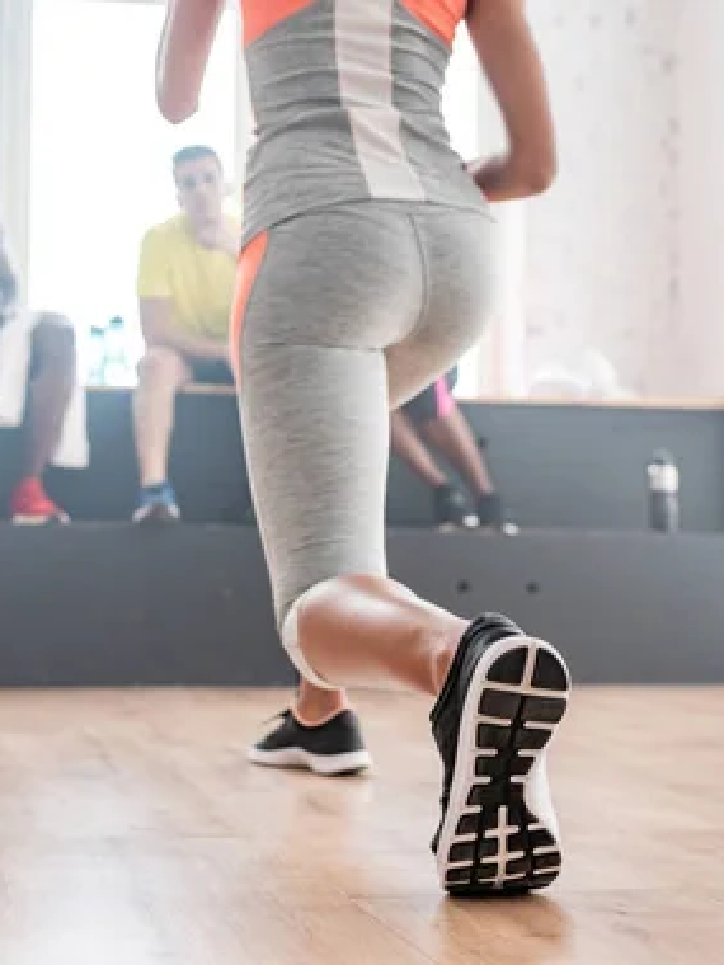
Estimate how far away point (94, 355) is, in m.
4.207
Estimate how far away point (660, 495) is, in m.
3.566
